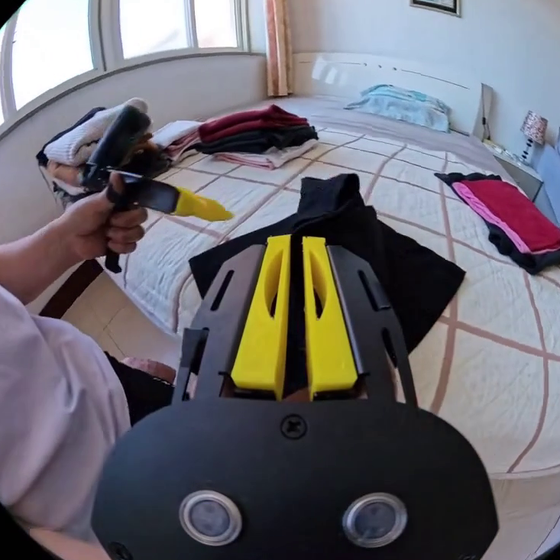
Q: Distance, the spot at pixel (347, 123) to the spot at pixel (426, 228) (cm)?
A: They're about 103 cm apart.
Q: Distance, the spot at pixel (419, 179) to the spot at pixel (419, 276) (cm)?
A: They're about 43 cm apart.
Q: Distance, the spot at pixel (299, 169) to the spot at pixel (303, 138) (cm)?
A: They're about 16 cm apart.
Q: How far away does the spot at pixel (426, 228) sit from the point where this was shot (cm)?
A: About 37 cm from the camera.
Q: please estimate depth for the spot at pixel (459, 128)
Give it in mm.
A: Roughly 1234 mm from the viewpoint.
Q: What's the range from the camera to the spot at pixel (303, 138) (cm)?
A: It's 60 cm away.
